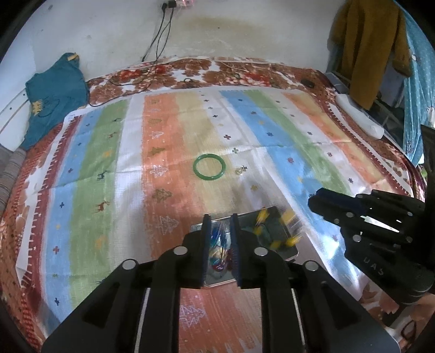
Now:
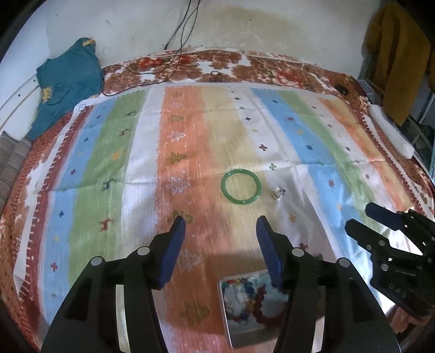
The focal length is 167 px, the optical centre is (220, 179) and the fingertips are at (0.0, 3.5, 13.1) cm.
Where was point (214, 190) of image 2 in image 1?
[188, 171]
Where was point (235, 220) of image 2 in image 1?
[205, 192]
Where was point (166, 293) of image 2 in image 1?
[153, 252]
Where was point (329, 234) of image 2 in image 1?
[290, 200]
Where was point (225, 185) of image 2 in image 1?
[196, 167]
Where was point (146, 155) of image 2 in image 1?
[132, 151]
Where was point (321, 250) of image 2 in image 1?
[283, 212]
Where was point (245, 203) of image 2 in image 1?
[213, 179]
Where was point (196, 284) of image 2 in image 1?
[176, 242]
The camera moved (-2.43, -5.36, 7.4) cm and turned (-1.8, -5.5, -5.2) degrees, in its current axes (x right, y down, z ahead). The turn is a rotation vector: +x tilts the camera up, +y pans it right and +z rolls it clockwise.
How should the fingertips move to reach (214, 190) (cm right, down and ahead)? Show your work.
Match in image 1: (188, 171)
Lens distortion: small
Corrected for the turn = (188, 171) rotated by (1.8, 5.5, 5.2) degrees = (205, 164)
Shift in y = 164 - 190 = -26 px
Pixels from centre = 164 - 179 = -15 px
Depth = (focal length * move down - pixels from centre * move ahead) / shift = (167 * (-5.36) - (-15) * 7.4) / (-26) = (-895.12 - (-111)) / (-26) = -784.12 / (-26) = 30.2 cm
Right of the camera = (x - centre x) * depth / focal length = (214 - 220) * 30.2 / 167 = -1.1 cm
Down from the camera = (y - centre y) * depth / focal length = (190 - 179) * 30.2 / 167 = 2.0 cm
Offset = (right, down, depth) - fingertips = (-1.1, 2.0, 30.2) - (0.0, 3.5, 13.1) = (-1.1, -1.5, 17.1) cm
Between the fingers? no
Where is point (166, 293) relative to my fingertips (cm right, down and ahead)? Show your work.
Match in image 1: (153, 252)
Lens distortion: too large to triangulate
Depth by eye ~ 18.4 cm
Right of the camera ~ -7.5 cm
Down from the camera ~ 16.0 cm
Offset = (right, down, depth) - fingertips = (-7.5, 16.0, 18.4) - (0.0, 3.5, 13.1) = (-7.5, 12.5, 5.3) cm
Between the fingers? no
